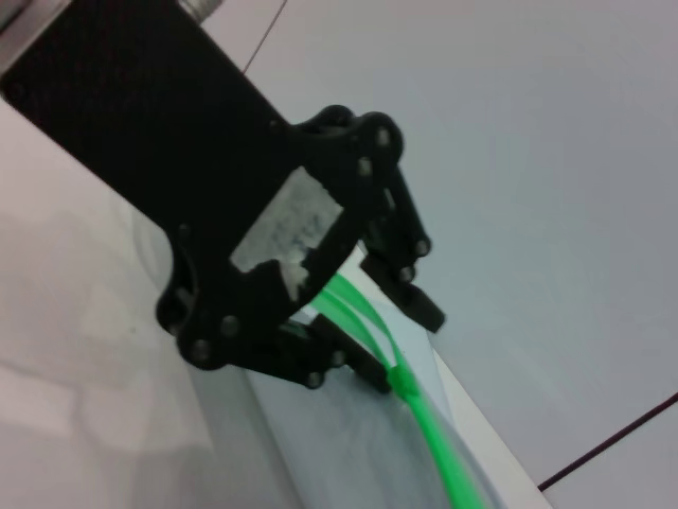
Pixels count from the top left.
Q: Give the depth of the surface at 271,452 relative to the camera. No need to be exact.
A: 319 mm
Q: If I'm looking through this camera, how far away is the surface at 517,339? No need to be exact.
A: 418 mm
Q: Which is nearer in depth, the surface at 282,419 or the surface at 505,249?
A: The surface at 282,419
